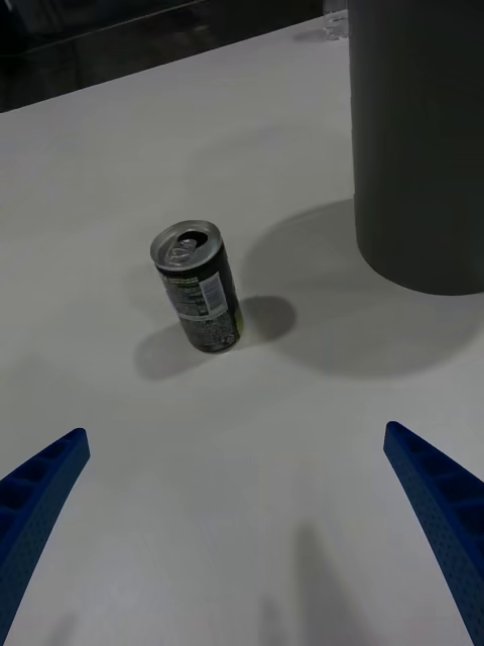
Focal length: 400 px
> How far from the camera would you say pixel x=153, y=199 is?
0.507 metres
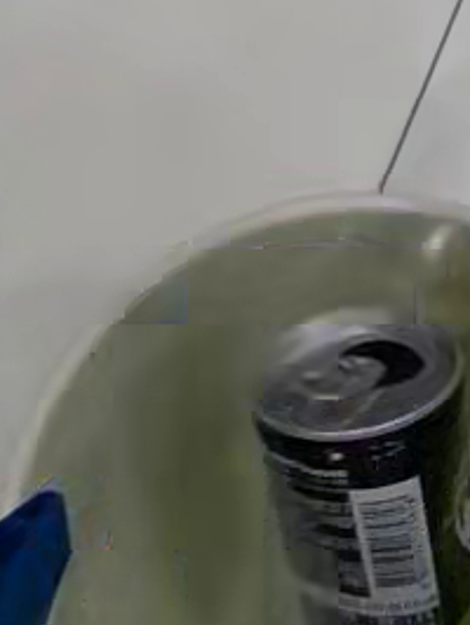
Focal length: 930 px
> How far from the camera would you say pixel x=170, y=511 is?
0.349 metres
